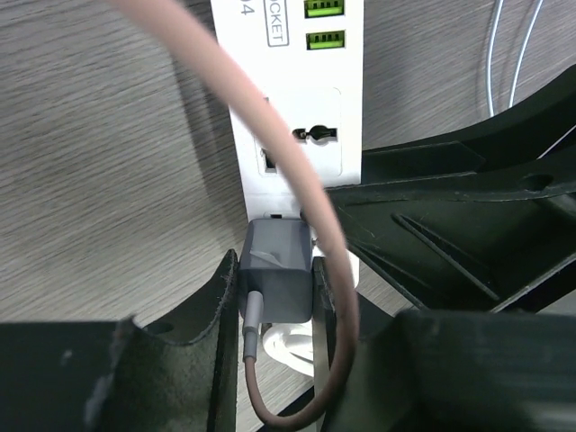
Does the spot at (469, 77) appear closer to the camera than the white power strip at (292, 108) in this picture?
no
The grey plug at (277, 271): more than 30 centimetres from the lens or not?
no
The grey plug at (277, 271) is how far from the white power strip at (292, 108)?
5.8 centimetres
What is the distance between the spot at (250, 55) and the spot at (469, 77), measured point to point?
19.3 centimetres
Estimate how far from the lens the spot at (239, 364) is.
10.1 centimetres
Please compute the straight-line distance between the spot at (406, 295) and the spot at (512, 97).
22.6 centimetres
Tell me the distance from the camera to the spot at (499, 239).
13.1 centimetres
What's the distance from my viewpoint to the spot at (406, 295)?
14.6 centimetres
